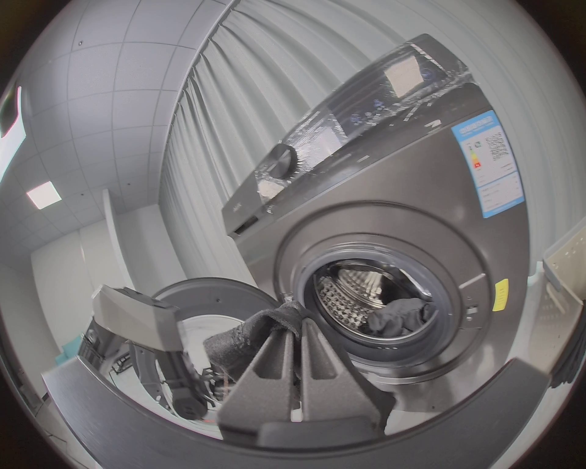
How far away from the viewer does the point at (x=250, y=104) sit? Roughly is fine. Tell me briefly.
The point at (x=250, y=104) lies at roughly 0.89 meters from the camera.

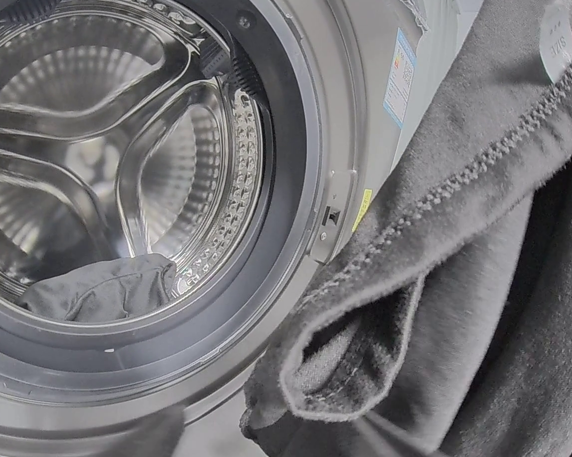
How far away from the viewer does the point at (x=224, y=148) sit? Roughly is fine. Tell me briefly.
The point at (x=224, y=148) lies at roughly 0.48 meters from the camera.

